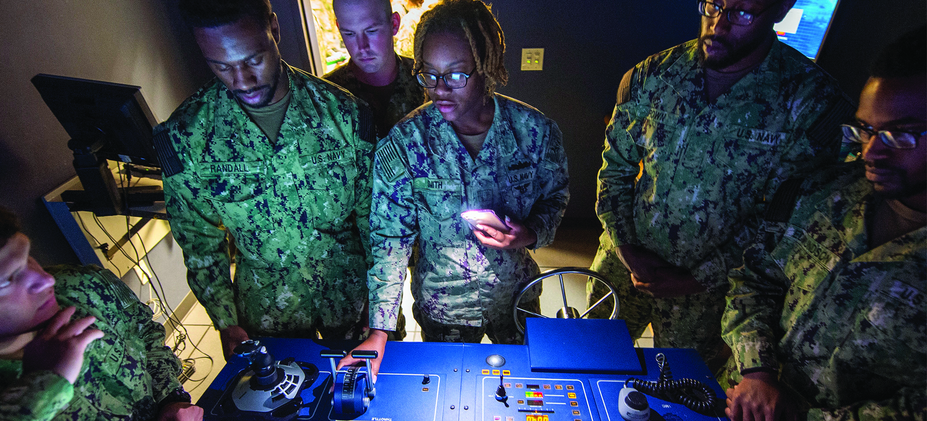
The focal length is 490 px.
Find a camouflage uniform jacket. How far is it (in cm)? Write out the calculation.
Pixel: (273, 207)
Edges: (285, 66), (295, 335)
Size in pixels = sqrt((295 - 285)^2 + (335 - 66)^2) = 269 px
Actual size: about 69.2 cm
Distance = focal length * actual size / size in pixels = 490 * 69.2 / 269 = 126.1 cm
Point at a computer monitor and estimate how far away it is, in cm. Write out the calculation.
Pixel: (103, 139)
Edges: (77, 78), (129, 213)
Size in pixels = sqrt((129 - 77)^2 + (213 - 78)^2) = 145 px
Actual size: about 41.7 cm
Distance = focal length * actual size / size in pixels = 490 * 41.7 / 145 = 140.9 cm
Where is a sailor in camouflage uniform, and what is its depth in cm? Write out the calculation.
Pixel: (395, 100)
Edges: (323, 77), (422, 103)
Size in pixels = sqrt((422 - 323)^2 + (103 - 77)^2) = 102 px
Actual size: about 33.2 cm
Distance = focal length * actual size / size in pixels = 490 * 33.2 / 102 = 159.5 cm
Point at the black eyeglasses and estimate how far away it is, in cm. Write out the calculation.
Pixel: (448, 79)
Edges: (415, 79), (469, 78)
Size in pixels = sqrt((469 - 415)^2 + (79 - 78)^2) = 54 px
Actual size: about 12.3 cm
Distance = focal length * actual size / size in pixels = 490 * 12.3 / 54 = 111.6 cm
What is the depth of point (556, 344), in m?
1.126
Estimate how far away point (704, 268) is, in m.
1.344
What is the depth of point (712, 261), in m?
1.334
